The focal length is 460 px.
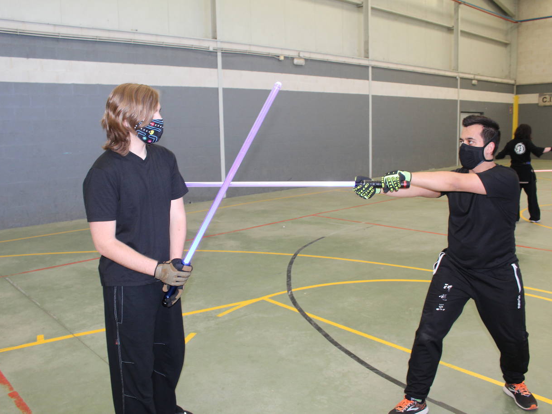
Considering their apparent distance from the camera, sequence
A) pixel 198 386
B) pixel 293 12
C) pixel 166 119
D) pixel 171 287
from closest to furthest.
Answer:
pixel 171 287 → pixel 198 386 → pixel 166 119 → pixel 293 12

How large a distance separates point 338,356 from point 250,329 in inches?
36.9

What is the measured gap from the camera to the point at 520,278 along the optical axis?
281 cm

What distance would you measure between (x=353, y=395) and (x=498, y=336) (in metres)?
1.05

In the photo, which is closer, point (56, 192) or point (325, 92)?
point (56, 192)

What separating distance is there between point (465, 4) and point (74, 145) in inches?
649

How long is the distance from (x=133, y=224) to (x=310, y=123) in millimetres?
12674

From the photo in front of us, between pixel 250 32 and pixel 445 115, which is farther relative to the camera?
pixel 445 115

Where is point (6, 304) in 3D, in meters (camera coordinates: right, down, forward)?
(-2.98, 1.08, 5.13)

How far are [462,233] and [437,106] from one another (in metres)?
18.0

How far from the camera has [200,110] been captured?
11.9 metres

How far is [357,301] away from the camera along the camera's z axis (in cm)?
496

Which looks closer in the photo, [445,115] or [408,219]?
[408,219]

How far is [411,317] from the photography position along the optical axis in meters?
4.51

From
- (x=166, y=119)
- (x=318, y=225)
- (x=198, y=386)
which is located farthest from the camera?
(x=166, y=119)

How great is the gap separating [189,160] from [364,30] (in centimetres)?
831

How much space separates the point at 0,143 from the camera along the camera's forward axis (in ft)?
29.5

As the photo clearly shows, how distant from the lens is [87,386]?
3.43m

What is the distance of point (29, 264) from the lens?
21.8 feet

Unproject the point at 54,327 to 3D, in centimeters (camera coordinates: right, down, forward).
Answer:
(-215, 117, 449)

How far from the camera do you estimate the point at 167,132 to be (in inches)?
448

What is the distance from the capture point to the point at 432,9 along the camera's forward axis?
18262 millimetres

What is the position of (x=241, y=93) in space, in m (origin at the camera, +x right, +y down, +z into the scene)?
(-0.95, -3.13, 12.76)
